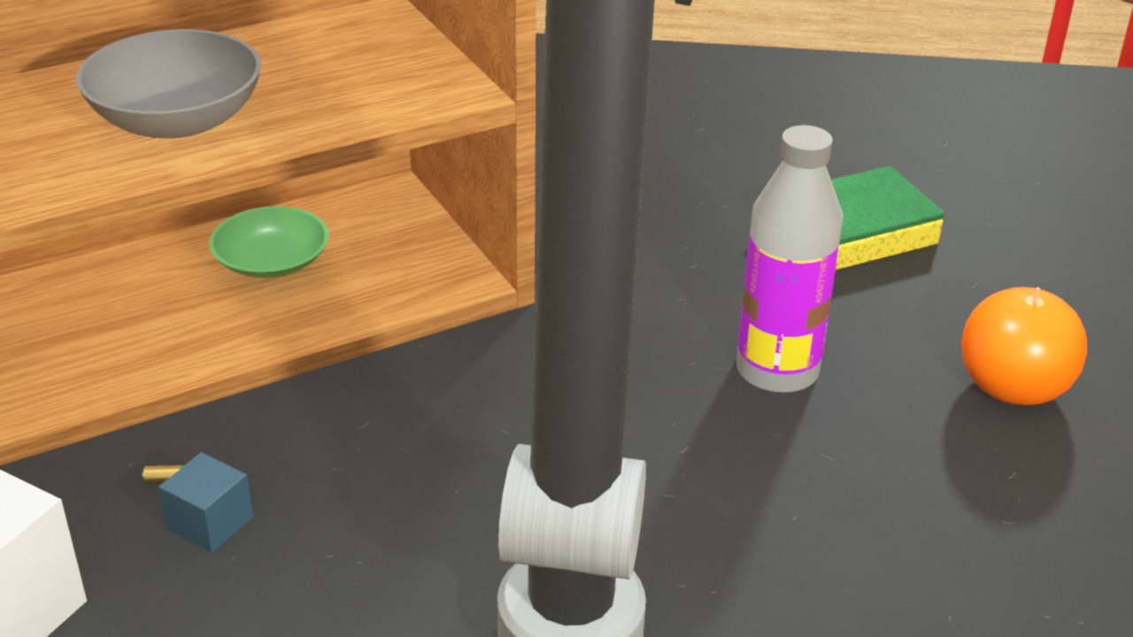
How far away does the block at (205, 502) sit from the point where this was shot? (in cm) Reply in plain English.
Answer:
The picture puts the block at (205, 502) at a depth of 85.3 cm.
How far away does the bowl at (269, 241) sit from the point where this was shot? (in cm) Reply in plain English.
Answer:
The picture puts the bowl at (269, 241) at a depth of 109.6 cm.
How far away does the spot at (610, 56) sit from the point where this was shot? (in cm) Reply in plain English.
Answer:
The picture puts the spot at (610, 56) at a depth of 62.6 cm.
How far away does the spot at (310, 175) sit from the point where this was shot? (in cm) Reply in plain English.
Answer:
The picture puts the spot at (310, 175) at a depth of 114.3 cm.
